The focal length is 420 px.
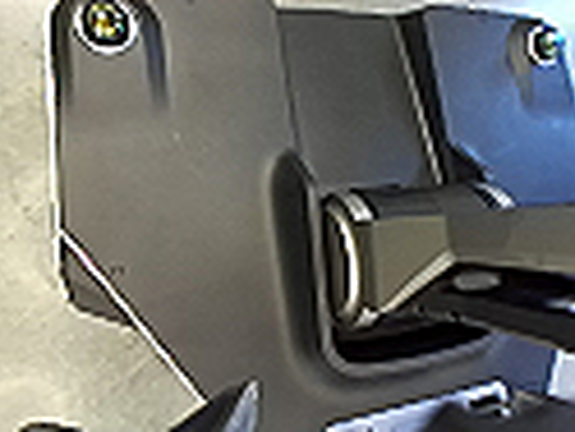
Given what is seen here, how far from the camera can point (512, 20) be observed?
0.554m

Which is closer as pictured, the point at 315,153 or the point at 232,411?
the point at 232,411

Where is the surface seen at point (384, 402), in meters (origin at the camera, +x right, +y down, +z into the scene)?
(0.097, 0.187, 0.412)

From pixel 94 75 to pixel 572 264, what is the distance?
40.9cm

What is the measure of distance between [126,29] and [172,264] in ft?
0.744

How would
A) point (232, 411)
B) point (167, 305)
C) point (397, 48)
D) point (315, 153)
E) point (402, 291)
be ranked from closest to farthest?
1. point (232, 411)
2. point (402, 291)
3. point (167, 305)
4. point (315, 153)
5. point (397, 48)

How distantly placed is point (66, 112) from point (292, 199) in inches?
8.64

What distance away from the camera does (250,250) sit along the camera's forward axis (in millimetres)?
403

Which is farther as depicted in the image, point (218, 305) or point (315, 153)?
point (315, 153)

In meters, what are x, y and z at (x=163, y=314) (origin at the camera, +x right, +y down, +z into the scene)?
(-0.111, 0.089, 0.382)

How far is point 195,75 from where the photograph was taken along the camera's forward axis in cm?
42.4

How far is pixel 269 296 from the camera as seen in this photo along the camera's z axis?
399 millimetres

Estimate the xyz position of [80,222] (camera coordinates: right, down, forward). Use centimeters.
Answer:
(-18.3, 0.6, 38.2)

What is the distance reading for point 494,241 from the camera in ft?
0.754

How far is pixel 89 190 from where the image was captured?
0.388 m

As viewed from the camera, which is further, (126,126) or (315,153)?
(315,153)

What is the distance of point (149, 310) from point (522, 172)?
467mm

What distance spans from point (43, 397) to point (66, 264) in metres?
0.398

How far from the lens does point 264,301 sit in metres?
0.398

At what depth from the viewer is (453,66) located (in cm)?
51.6

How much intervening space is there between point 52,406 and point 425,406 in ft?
1.847

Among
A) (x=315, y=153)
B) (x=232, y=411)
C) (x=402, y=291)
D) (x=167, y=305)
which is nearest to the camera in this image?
(x=232, y=411)

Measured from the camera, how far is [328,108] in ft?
1.617
